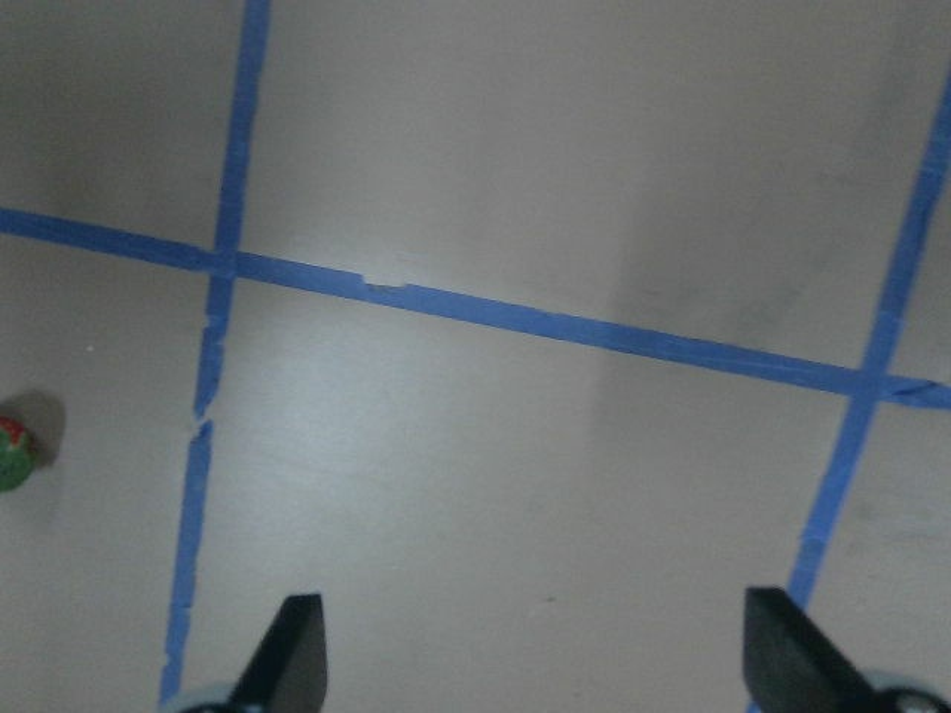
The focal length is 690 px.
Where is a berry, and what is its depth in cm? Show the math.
Location: (14, 452)
Edges: (19, 421), (19, 486)
Apparent span = 486 - 421 = 65 px
Actual span ≈ 2.7 cm
Distance = focal length · actual span / apparent span = 690 · 2.7 / 65 = 28.7 cm
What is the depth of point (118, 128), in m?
0.26
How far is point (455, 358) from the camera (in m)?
0.26
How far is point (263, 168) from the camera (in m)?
0.26
